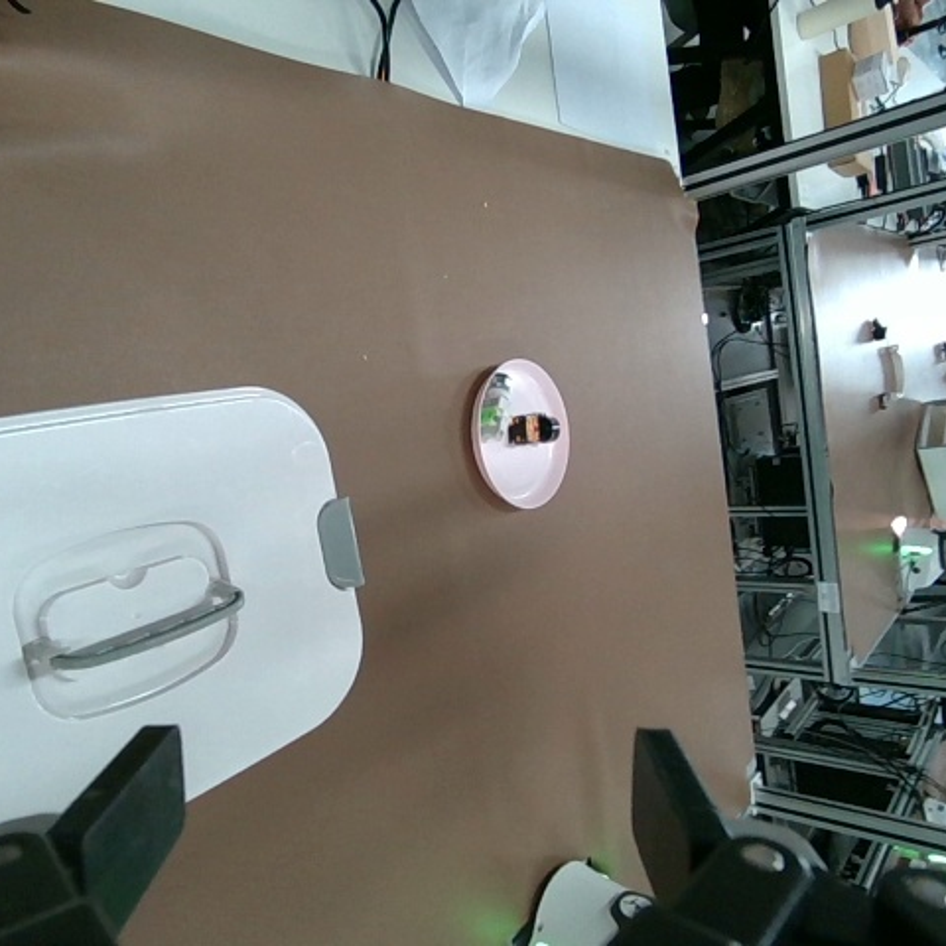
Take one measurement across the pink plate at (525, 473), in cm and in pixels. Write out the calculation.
Physical size ≈ 18.3 cm
Opposite edges: (520, 359), (520, 507)
Size in the image = 507 - 359 = 148 px
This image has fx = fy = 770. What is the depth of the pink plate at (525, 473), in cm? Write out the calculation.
Depth = focal length · physical size / size in the image = 770 · 18.3 / 148 = 95.2 cm
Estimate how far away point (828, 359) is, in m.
1.947
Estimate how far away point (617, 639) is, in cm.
111.1
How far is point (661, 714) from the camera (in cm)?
119.7
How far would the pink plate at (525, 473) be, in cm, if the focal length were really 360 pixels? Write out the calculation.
Depth = focal length · physical size / size in the image = 360 · 18.3 / 148 = 44.5 cm
